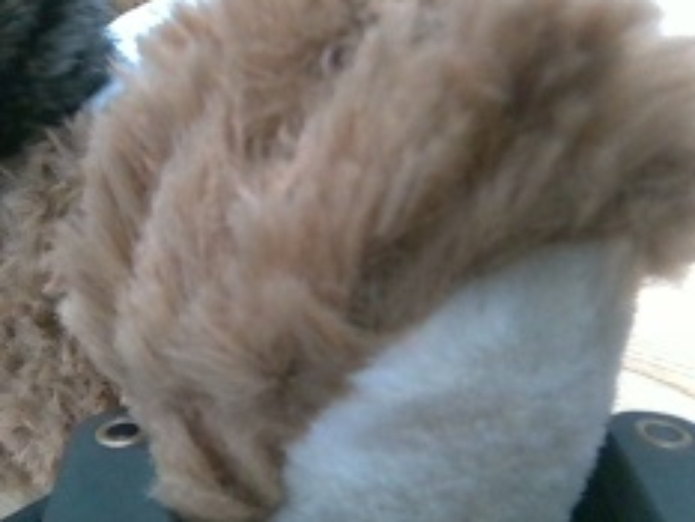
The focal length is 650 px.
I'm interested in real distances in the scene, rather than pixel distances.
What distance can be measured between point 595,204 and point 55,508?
6.0 centimetres

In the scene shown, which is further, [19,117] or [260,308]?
[19,117]

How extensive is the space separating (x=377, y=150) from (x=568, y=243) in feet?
0.065

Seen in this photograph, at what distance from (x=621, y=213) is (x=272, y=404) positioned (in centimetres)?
3.8

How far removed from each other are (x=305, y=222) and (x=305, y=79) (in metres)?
0.015

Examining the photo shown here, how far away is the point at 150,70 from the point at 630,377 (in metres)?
0.139

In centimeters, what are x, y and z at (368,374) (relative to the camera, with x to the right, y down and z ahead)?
(0.2, 1.1, 6.2)

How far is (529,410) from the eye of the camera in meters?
0.064

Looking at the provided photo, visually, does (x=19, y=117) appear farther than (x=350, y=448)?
Yes

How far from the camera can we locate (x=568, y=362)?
2.53 inches

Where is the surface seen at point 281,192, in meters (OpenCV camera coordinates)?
(-0.006, -0.006, 0.062)

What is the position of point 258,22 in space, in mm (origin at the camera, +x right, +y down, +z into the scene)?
(-9, -24, 66)

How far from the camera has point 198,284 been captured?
65 mm

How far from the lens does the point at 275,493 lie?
0.065 metres

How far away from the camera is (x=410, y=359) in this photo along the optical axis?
2.44 inches

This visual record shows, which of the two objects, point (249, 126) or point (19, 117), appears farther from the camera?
point (19, 117)

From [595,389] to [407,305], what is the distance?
22 mm

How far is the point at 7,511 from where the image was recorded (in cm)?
19.4

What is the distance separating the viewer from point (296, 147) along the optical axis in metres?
0.063

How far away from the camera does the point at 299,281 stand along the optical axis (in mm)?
61

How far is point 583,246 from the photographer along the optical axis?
2.47 inches
